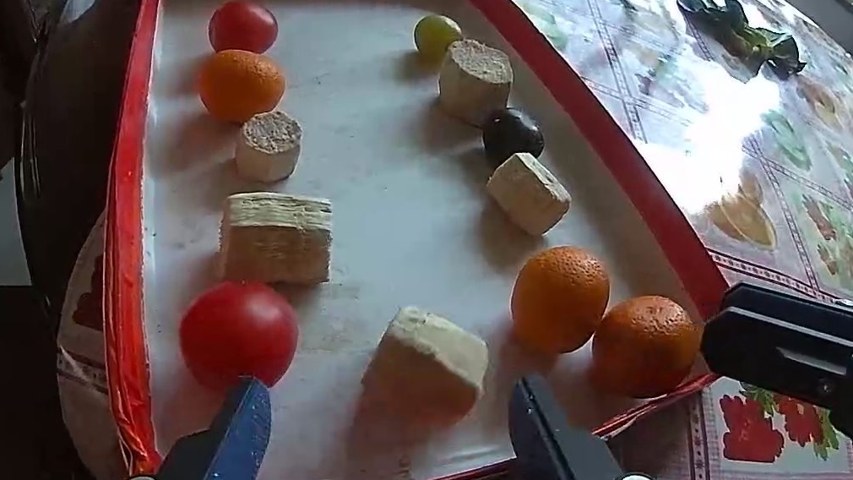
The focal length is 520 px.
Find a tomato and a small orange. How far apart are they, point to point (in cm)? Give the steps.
Tomato: pixel (237, 329), depth ≈ 12.7 cm
Small orange: pixel (242, 84), depth ≈ 19.2 cm
Offset across the image ≈ 8.7 cm
Depth offset = 19.2 - 12.7 = 6.5 cm
Total distance = √(offset across the image² + depth offset²) = √(8.7² + 6.5²) = 10.9 cm
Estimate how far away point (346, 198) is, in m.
0.198
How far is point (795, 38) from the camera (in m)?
0.492
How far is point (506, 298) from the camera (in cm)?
18.3
